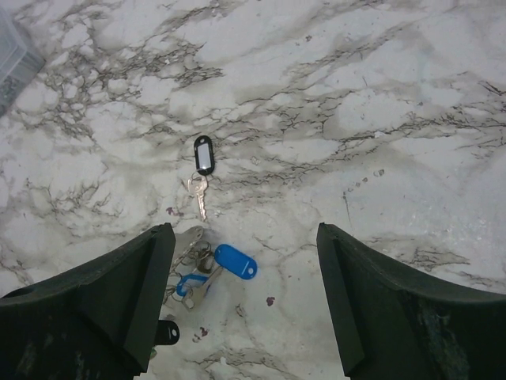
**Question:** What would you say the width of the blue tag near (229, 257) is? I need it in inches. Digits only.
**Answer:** 0.9

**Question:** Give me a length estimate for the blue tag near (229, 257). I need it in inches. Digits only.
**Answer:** 1.8

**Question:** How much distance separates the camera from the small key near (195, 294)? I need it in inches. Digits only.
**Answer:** 12.4

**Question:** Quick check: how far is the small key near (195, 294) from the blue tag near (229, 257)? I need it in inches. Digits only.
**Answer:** 2.1

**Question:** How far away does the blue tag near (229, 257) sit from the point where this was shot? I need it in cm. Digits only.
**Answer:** 31.0

